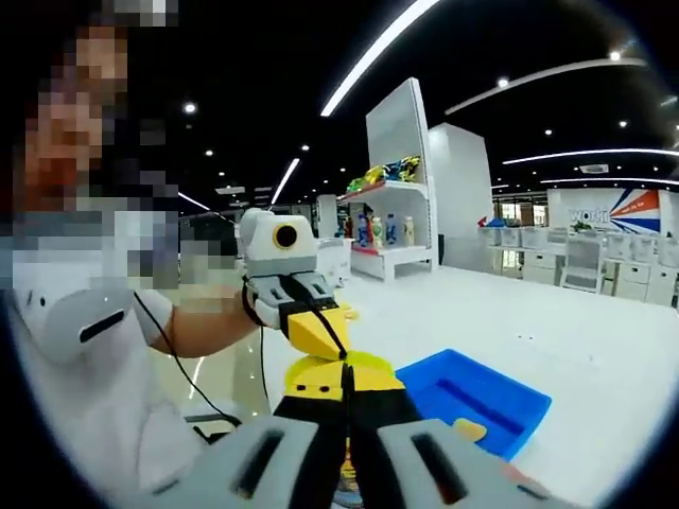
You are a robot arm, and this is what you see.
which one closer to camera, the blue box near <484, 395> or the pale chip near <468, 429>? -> That's the pale chip.
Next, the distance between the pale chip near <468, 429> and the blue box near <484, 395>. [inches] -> It's about 2.7 in.
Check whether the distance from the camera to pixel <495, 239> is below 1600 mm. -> no
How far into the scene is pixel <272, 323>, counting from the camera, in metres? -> The depth is 0.190 m.
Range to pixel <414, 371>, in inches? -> Its depth is about 12.5 in.
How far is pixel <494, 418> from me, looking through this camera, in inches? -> 8.7 in or so.
